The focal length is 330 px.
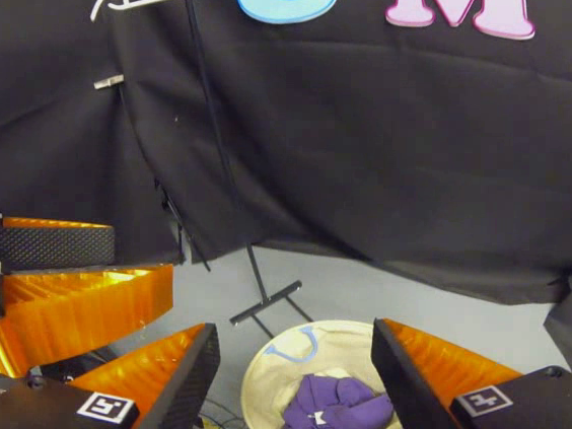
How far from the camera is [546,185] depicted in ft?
2.14

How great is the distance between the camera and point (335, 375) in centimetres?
66.4

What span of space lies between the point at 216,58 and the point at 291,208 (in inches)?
23.12

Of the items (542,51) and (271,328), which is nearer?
(542,51)

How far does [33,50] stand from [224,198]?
94.9cm

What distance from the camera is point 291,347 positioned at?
62.7 centimetres

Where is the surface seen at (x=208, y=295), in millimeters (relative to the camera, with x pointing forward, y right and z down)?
(1191, -298, 361)

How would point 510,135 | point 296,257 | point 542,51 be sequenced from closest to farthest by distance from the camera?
point 542,51 < point 510,135 < point 296,257

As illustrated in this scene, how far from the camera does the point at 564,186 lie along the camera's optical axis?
24.63 inches

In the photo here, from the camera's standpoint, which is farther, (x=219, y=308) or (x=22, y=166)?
(x=219, y=308)

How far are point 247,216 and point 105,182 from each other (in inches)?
21.35

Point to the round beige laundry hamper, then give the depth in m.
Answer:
(261, 392), 0.573 m

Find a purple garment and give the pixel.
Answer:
[340, 411]

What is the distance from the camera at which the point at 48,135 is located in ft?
2.57

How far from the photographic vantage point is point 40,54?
64.5 cm

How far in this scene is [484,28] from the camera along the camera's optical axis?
19.08 inches

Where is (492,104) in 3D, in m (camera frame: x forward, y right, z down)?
(0.597, 0.483, -0.276)

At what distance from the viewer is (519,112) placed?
0.57 metres

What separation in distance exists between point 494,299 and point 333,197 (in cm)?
67.4
